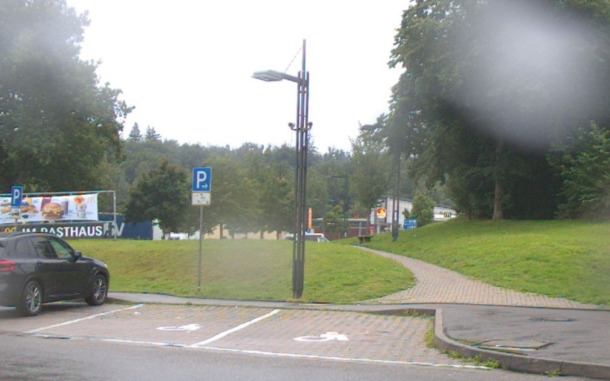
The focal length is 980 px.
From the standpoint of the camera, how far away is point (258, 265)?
28.1 meters

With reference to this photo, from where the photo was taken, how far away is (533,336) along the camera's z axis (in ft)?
45.3

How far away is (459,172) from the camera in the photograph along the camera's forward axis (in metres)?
53.2

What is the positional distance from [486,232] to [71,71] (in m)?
27.5

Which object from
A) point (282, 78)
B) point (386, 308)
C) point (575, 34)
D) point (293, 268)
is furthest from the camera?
point (575, 34)

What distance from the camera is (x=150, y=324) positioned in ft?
59.5

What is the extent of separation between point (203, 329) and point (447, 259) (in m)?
17.6

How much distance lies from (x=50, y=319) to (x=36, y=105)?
33936mm

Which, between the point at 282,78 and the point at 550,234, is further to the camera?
the point at 550,234

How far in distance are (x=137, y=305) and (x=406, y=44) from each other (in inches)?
1025

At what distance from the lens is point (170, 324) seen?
18089 mm

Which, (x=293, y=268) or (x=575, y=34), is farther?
(x=575, y=34)

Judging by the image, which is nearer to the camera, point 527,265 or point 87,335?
point 87,335

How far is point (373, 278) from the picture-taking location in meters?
25.3

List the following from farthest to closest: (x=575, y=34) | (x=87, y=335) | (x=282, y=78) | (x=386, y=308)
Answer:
(x=575, y=34) → (x=282, y=78) → (x=386, y=308) → (x=87, y=335)

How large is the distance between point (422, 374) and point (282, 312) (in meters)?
9.24

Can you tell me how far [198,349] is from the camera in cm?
1449

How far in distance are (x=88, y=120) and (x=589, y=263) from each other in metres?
40.1

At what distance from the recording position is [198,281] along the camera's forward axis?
28.1 meters

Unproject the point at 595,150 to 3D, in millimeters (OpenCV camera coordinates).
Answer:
(12341, -1631, 40917)

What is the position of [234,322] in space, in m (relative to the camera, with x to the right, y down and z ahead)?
(-1.33, 2.37, 18.47)

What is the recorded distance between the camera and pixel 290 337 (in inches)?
623

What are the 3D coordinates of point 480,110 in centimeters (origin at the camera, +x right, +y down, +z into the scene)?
(813, -353, 4513)
